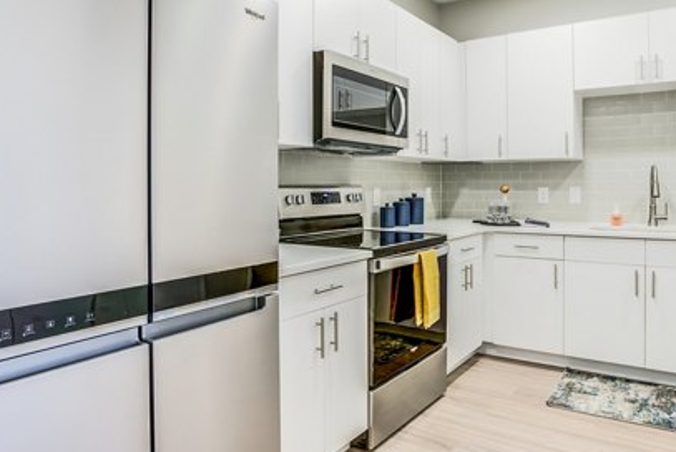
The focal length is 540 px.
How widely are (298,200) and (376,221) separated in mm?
873

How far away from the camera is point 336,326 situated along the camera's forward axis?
216 centimetres

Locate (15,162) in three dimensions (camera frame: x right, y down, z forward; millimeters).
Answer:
(-589, -119, 1026)

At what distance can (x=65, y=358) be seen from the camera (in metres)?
1.15

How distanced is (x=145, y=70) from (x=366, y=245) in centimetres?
144

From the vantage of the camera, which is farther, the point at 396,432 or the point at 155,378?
the point at 396,432

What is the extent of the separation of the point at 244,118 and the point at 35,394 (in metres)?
0.80

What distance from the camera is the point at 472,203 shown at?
13.8 feet

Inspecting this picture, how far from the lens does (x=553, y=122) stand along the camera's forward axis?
3544 millimetres

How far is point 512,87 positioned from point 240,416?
303 cm

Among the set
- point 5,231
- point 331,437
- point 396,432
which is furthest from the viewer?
point 396,432

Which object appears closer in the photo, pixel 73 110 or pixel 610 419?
pixel 73 110

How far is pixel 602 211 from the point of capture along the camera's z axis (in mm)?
3679

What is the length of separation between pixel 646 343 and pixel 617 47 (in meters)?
1.82

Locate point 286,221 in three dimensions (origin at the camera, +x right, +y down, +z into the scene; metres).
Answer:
(-0.25, -0.02, 2.70)

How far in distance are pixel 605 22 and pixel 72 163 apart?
11.0ft

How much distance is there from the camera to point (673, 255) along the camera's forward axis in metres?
2.94

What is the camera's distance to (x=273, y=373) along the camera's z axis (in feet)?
5.37

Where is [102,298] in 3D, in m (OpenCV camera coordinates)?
(-0.50, 0.15, 1.19)

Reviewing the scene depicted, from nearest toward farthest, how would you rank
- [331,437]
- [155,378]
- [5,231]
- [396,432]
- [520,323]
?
[5,231]
[155,378]
[331,437]
[396,432]
[520,323]

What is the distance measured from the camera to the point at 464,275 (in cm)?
325

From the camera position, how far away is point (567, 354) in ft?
10.9

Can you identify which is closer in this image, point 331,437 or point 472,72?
point 331,437
